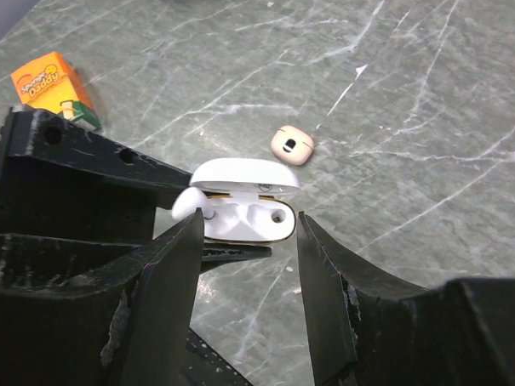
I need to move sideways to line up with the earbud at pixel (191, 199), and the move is 3 cm left.
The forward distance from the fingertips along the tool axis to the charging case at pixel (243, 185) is 2 cm.
